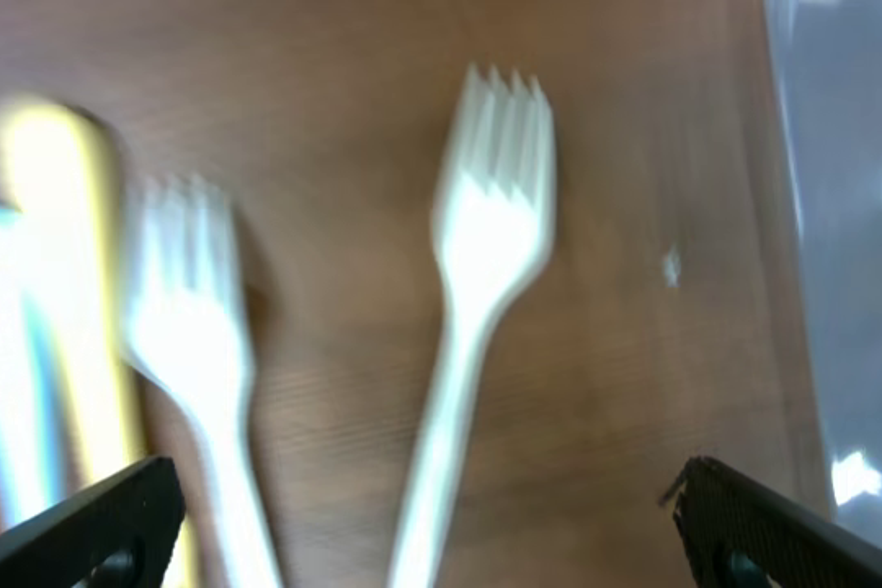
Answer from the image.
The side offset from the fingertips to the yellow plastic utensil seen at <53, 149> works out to 3.8 inches to the left.
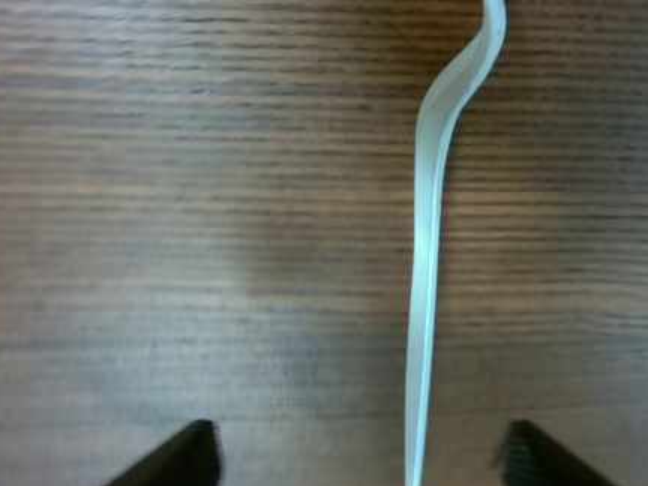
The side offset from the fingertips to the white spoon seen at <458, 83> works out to 0.8 inches to the right.
